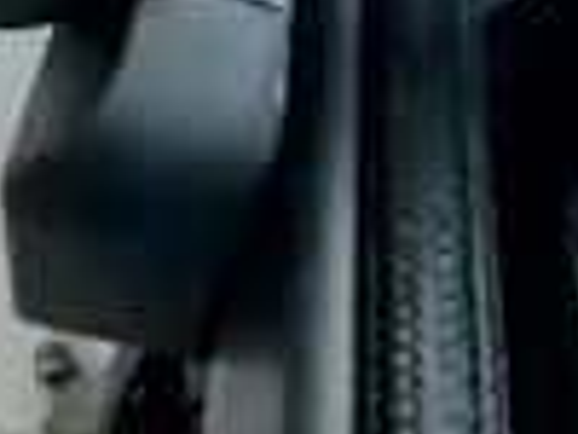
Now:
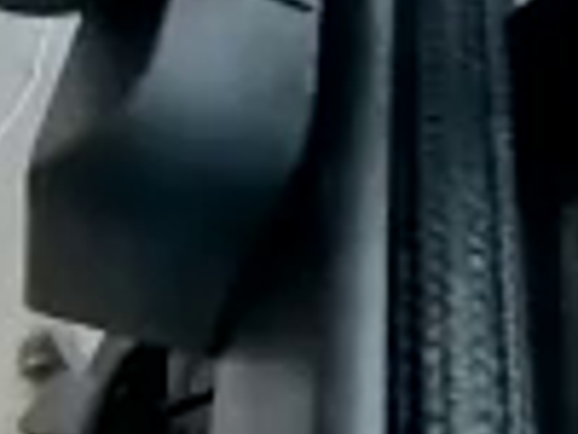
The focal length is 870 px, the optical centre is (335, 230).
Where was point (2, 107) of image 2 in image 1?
out of view
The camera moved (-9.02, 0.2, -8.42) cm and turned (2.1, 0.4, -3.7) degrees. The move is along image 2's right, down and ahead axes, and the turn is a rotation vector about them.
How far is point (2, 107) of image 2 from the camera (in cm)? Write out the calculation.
In image 1: out of view, so can't triangulate
Estimated depth ≈ 108.7 cm
